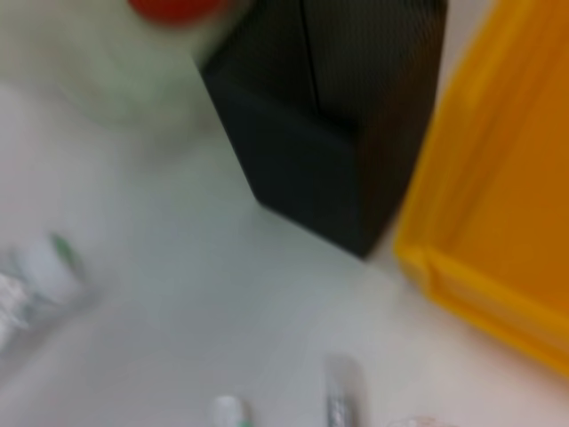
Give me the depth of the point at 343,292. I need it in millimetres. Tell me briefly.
Depth: 301 millimeters.

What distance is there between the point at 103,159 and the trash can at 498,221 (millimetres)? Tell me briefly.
Approximately 253 millimeters.

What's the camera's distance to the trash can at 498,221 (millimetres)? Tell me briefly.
306 millimeters from the camera.

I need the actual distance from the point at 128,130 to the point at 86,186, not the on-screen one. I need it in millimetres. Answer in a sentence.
That's roughly 48 millimeters.

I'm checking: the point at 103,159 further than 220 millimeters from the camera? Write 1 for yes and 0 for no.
1

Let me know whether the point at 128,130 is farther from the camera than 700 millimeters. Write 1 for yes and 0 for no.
0

